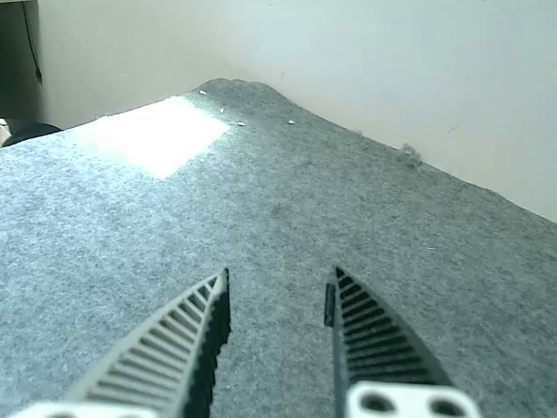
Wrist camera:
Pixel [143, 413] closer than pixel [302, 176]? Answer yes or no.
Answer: Yes.
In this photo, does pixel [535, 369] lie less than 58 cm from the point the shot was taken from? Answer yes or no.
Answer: Yes.
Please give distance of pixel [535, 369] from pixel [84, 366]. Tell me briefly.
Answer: Roughly 29.3 cm.
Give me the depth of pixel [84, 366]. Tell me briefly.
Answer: About 24.2 cm.
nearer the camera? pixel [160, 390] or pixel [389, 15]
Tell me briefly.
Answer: Looks like pixel [160, 390].
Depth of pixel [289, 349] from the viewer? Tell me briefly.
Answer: That's 26.8 cm.
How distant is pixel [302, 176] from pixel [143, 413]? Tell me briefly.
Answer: Looks like 37.3 cm.
